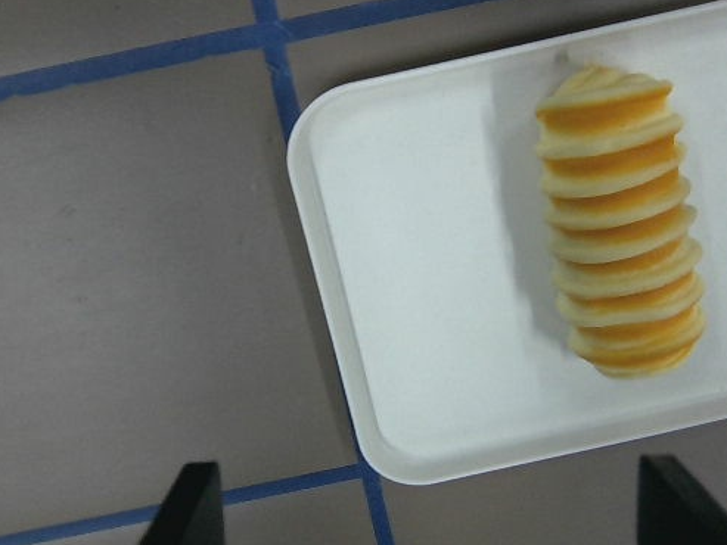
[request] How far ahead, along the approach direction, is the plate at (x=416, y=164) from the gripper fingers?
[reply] 16.9 centimeters.
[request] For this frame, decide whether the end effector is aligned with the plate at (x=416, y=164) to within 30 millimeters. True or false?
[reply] false
